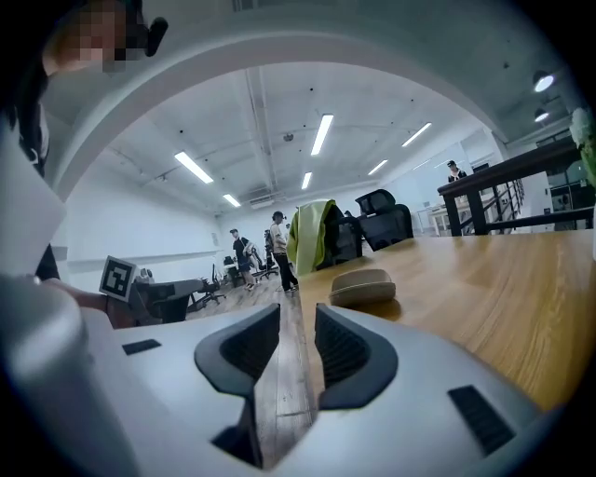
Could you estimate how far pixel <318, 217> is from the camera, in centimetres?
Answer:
81.2 centimetres
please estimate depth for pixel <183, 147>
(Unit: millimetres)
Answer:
2226 millimetres
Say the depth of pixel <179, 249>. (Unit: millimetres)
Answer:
3114 millimetres
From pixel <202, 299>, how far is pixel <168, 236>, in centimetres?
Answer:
189.5 centimetres
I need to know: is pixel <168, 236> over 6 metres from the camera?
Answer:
no
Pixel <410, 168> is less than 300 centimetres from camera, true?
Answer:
no
